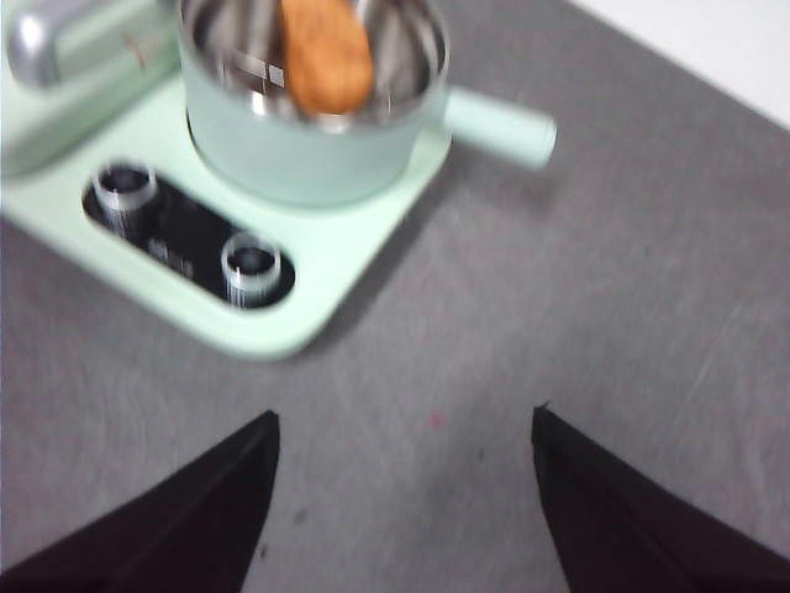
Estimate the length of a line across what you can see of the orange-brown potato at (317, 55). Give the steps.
Actual span ≈ 5.0 cm
Edges: (285, 59), (369, 51)
Apparent span = √((369 − 285)² + (59 − 51)²) = 84 px
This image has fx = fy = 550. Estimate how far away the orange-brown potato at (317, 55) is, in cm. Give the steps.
Distance from the camera = focal length × actual span / apparent span = 550 × 5.0 / 84 = 32.7 cm
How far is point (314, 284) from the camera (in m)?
0.34
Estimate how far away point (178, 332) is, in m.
0.36
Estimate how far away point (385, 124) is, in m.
0.30
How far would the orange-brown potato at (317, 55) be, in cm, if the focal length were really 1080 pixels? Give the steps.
Distance from the camera = focal length × actual span / apparent span = 1080 × 5.0 / 84 = 64.3 cm
